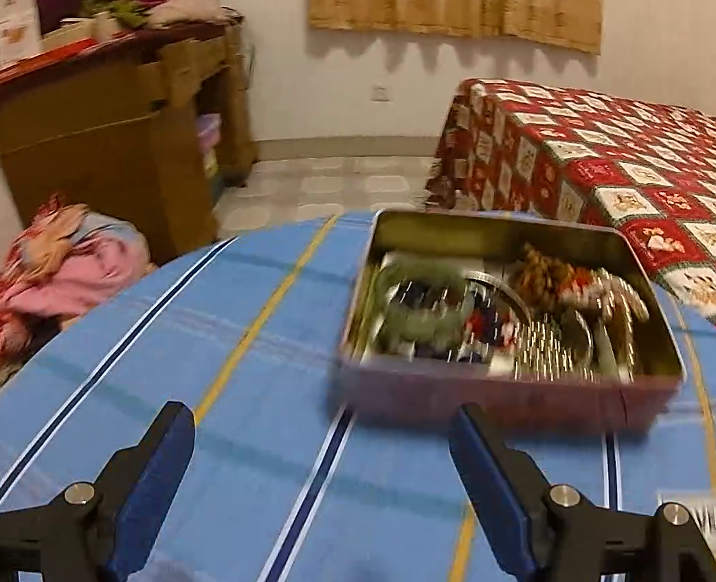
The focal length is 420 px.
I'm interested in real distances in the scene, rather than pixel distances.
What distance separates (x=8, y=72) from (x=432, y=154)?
1.961 metres

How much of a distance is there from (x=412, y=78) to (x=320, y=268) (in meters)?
1.942

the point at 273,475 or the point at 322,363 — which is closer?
the point at 273,475

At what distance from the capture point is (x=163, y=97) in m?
0.899

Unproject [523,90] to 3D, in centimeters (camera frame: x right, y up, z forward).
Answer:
(47.4, 55.9, 102.9)

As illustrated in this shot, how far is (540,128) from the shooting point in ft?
2.408

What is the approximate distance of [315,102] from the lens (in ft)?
6.587

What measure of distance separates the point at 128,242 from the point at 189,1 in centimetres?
89.8

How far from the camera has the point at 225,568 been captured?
15.7 centimetres

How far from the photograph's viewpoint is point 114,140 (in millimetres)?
915

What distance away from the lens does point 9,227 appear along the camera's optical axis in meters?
0.983

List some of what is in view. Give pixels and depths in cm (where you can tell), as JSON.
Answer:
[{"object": "white label", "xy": [714, 511]}, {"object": "jewelry", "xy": [501, 312], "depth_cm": 28.2}, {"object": "bed", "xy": [693, 209]}, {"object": "brown wooden desk", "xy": [122, 147], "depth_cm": 93.1}, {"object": "metal tin", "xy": [508, 394], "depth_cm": 20.1}]

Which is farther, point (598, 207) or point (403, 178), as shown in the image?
point (403, 178)

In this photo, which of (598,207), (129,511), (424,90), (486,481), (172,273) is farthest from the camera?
(424,90)

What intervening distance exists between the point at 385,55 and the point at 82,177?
5.011 ft

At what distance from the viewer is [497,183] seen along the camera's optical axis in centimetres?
94.9

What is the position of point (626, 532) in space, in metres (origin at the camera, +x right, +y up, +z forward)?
(0.054, -0.046, 0.061)

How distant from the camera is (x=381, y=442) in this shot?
0.218 meters
